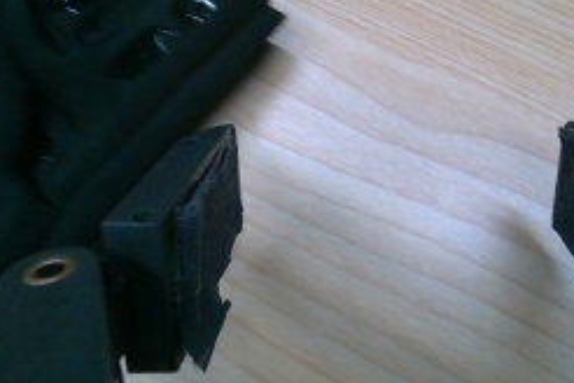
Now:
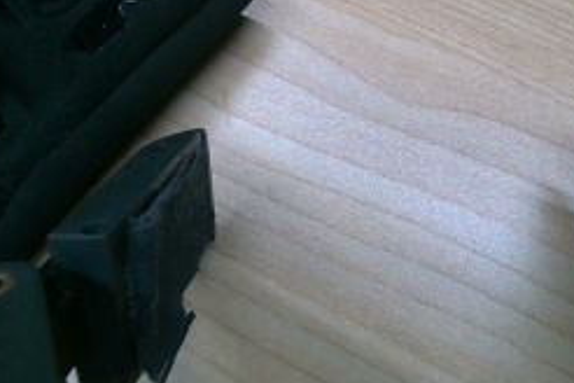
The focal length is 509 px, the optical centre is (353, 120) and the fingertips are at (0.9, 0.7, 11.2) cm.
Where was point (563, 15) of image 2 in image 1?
[569, 42]
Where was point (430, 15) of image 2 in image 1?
[443, 42]
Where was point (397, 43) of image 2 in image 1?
[412, 69]
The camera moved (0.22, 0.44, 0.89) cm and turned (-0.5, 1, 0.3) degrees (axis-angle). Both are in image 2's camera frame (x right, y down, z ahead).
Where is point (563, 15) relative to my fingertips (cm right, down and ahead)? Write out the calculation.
Same point in image 1: (569, 42)
Lens distortion: small
Corrected for the turn = (569, 42) rotated by (0.5, -1, -0.3) degrees = (558, 37)
Disparity in y = 37 - 15 = 22 px
Pixels from centre = 37 - 120 = -83 px
Depth = (focal length * move down - pixels from centre * move ahead) / disparity = (509 * 0.44 - (-83) * 0.89) / 22 = (223.96 - (-73.87)) / 22 = 297.83 / 22 = 13.5 cm
Right of the camera = (x - centre x) * depth / focal length = (563 - 353) * 13.5 / 509 = 5.6 cm
Down from the camera = (y - centre y) * depth / focal length = (15 - 120) * 13.5 / 509 = -2.8 cm
Offset = (right, down, depth) - fingertips = (5.6, -2.8, 13.5) - (0.9, 0.7, 11.2) = (4.7, -3.5, 2.3) cm
Between the fingers? no
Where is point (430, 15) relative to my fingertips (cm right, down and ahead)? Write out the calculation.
Same point in image 1: (443, 42)
Lens distortion: small
Corrected for the turn = (443, 42) rotated by (0.5, -1, -0.3) degrees = (434, 37)
Disparity in y = 37 - 15 = 22 px
Pixels from centre = 37 - 120 = -83 px
Depth = (focal length * move down - pixels from centre * move ahead) / disparity = (509 * 0.44 - (-83) * 0.89) / 22 = (223.96 - (-73.87)) / 22 = 297.83 / 22 = 13.5 cm
Right of the camera = (x - centre x) * depth / focal length = (430 - 353) * 13.5 / 509 = 2.0 cm
Down from the camera = (y - centre y) * depth / focal length = (15 - 120) * 13.5 / 509 = -2.8 cm
Offset = (right, down, depth) - fingertips = (2.0, -2.8, 13.5) - (0.9, 0.7, 11.2) = (1.1, -3.5, 2.3) cm
Between the fingers? no
